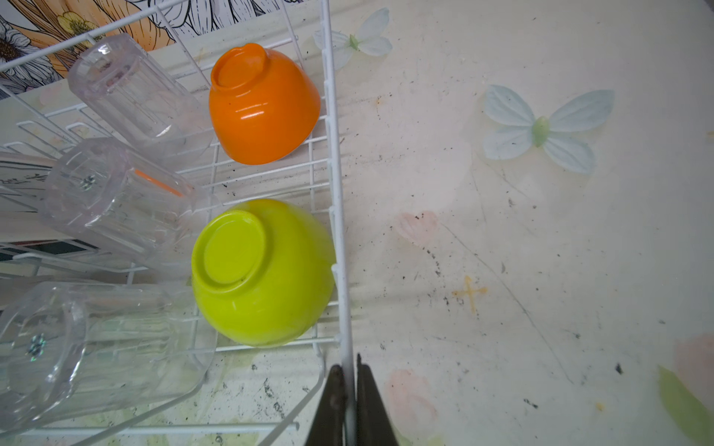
Q1. what depth is the lime-green bowl seen at [259, 270] at
[cm] A rough figure will do.
A1. Depth: 14 centimetres.

Q2. What distance separates the point at [69, 64] from the camera (cm)? A rough figure will do.
A2. I'd estimate 47 centimetres.

Q3. depth from camera for the point at [242, 340]
[cm] A rough figure will do.
A3. I'd estimate 15 centimetres.

Q4. what depth is the point at [431, 106] at
[cm] A rough figure will do.
A4. 26 centimetres from the camera.

Q5. ok so the point at [438, 384] and the point at [278, 104], which one is further away from the camera in this shot
A5. The point at [278, 104] lies farther out.

